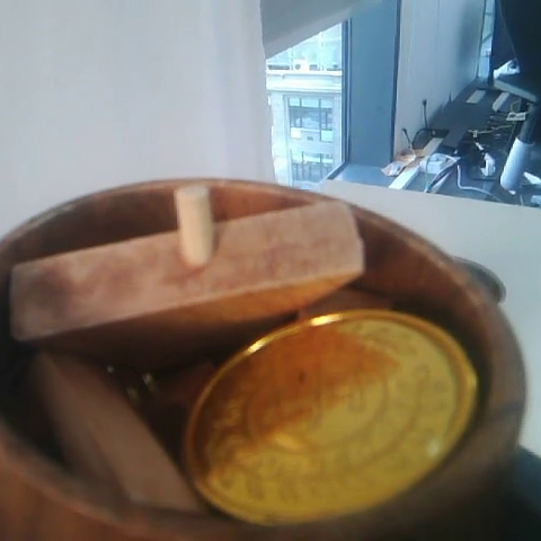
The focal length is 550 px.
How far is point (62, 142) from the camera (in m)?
0.51
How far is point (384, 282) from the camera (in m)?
0.10
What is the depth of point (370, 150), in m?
2.39
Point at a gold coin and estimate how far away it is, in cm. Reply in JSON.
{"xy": [331, 418], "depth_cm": 8.0}
